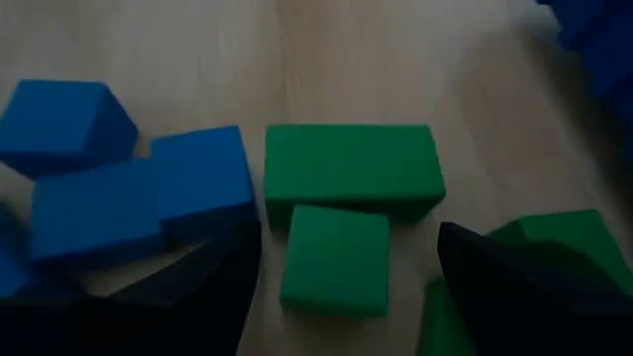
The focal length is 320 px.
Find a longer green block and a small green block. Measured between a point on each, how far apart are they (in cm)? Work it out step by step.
Longer green block: pixel (351, 171), depth ≈ 10.6 cm
Small green block: pixel (335, 259), depth ≈ 9.2 cm
Offset in the image plane ≈ 2.6 cm
Depth offset = 10.6 - 9.2 = 1.4 cm
Straight-line distance = √(offset in the image plane² + depth offset²) = √(2.6² + 1.4²) = 3.0 cm
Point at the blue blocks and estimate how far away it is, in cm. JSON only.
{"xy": [139, 202], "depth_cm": 10.1}
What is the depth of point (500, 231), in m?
0.114
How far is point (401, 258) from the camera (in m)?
0.123
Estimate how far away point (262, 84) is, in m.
0.158
